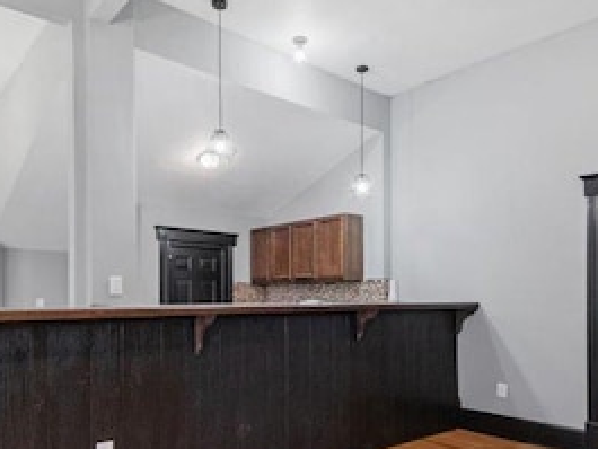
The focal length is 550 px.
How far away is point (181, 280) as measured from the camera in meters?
6.79

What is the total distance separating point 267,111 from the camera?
519 cm

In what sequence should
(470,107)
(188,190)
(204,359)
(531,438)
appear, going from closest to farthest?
(204,359) → (531,438) → (470,107) → (188,190)

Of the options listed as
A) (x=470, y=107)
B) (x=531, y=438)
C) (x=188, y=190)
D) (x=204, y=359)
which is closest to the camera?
(x=204, y=359)

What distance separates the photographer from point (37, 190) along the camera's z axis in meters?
5.32

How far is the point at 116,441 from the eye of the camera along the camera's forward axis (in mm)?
2623

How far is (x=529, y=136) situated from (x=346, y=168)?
2.12m

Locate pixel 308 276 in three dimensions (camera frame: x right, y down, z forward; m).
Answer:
(0.10, 0.64, 6.37)

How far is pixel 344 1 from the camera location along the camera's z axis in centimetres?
405

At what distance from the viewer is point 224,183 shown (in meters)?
6.39

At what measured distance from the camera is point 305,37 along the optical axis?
15.1 feet

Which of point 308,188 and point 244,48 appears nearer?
point 244,48

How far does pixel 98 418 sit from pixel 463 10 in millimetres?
3675

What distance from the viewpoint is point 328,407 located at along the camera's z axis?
3679 mm

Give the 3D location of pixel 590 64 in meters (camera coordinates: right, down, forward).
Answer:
(2.20, -1.18, 4.29)

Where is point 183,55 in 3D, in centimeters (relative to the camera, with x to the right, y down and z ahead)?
(-88, -125, 426)

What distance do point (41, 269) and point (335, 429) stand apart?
4.60 metres

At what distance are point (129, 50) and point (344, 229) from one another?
3029 mm

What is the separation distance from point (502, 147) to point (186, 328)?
320cm

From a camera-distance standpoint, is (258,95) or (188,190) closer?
(258,95)

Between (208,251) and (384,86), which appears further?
(208,251)

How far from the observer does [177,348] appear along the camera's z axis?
2.91 m

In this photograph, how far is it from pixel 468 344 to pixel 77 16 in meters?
3.98
